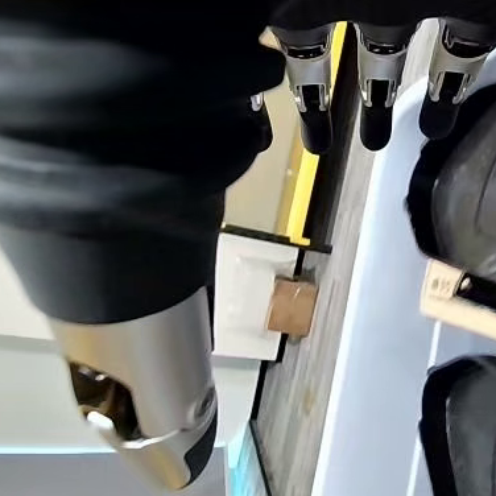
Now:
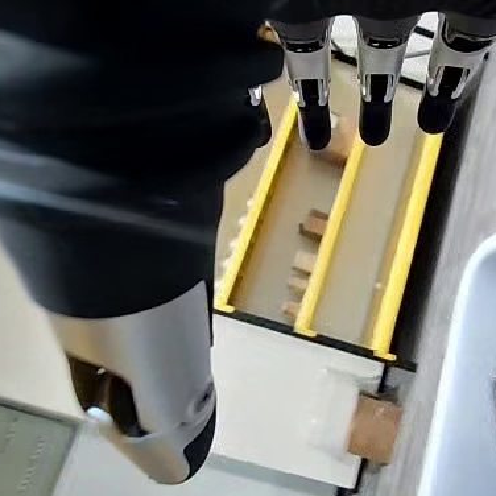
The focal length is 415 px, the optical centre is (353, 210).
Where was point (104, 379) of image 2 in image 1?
on the gripper
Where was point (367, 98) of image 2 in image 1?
on the gripper
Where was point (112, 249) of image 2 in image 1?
on the gripper
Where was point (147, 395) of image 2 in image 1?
on the gripper
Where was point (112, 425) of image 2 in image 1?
on the gripper
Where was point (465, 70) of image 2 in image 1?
on the gripper
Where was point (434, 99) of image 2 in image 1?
on the gripper
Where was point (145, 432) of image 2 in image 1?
on the gripper
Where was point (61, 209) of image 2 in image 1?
on the gripper
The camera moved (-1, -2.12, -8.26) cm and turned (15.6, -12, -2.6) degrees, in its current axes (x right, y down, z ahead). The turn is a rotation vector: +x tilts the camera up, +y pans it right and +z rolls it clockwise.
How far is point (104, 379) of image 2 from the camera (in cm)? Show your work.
Same point in image 1: it moves with the camera, so can't triangulate
Depth ≈ 7.3 cm
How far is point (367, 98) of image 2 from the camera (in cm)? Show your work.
Same point in image 1: it moves with the camera, so can't triangulate
Depth ≈ 17.1 cm
